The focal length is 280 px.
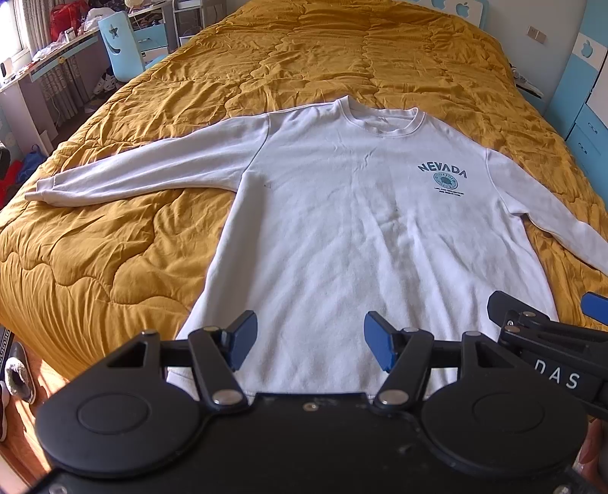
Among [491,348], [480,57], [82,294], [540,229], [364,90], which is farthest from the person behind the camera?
[480,57]

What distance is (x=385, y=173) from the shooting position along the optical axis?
18.26 inches

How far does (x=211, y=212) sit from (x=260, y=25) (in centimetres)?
126.9

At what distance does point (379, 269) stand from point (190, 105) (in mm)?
552

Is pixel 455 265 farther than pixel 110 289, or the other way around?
pixel 455 265

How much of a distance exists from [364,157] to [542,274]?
361 millimetres

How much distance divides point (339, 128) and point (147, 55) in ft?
5.989

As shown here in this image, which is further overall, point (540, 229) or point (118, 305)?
point (540, 229)

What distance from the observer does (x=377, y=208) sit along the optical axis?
411 millimetres

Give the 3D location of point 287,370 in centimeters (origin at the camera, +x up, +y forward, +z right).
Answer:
(-11.7, 25.2, -2.5)

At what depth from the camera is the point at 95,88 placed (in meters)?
1.712

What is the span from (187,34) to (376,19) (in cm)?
118.0

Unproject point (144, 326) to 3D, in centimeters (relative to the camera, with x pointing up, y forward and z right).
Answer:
(-8.3, 25.2, -17.7)

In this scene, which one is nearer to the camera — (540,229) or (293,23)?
(540,229)

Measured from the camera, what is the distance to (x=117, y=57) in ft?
2.899

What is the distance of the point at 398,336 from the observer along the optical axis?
10.2 centimetres

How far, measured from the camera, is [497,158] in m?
0.511

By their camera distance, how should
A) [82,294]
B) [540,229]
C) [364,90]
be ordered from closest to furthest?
[82,294] → [540,229] → [364,90]

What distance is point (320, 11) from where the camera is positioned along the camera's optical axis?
3.654 ft

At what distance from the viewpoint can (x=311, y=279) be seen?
0.322m

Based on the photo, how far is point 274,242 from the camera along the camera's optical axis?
14.15 inches

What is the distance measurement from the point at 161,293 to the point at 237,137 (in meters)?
0.341

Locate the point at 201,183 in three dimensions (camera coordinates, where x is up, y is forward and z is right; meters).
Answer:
(0.101, 0.419, -0.176)
